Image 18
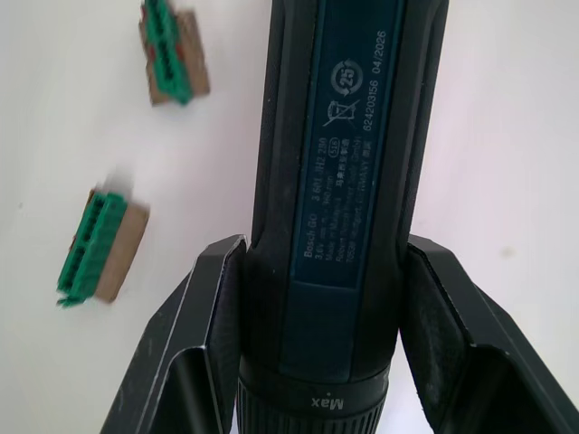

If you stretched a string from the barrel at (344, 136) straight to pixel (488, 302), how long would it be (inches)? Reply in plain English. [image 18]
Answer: Around 1.6 in.
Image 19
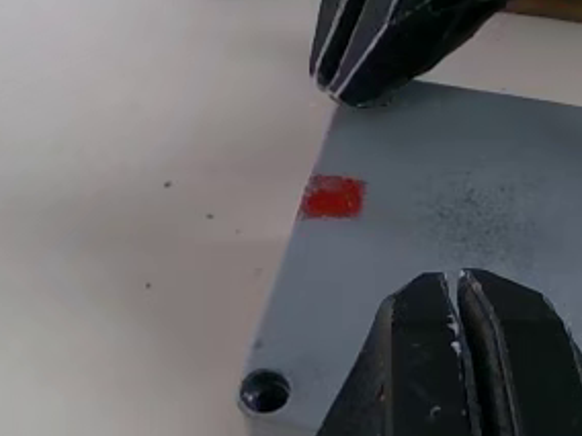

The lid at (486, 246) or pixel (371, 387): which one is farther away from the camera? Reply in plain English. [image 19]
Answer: The lid at (486, 246) is the more distant one.
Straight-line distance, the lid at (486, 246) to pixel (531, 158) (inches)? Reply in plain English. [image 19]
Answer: Estimated: 0.7 in.
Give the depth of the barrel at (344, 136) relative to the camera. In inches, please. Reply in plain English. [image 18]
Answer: Roughly 2.7 in from the viewpoint.
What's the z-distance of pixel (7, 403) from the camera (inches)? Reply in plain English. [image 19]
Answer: Its depth is about 6.8 in.
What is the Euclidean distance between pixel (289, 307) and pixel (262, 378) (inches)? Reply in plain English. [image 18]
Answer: Just about 0.8 in.
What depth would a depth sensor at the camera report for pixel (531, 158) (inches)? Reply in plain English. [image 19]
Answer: About 5.2 in from the camera.
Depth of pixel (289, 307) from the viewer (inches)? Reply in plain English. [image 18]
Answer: 3.0 in from the camera.
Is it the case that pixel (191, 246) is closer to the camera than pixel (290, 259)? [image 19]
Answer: no
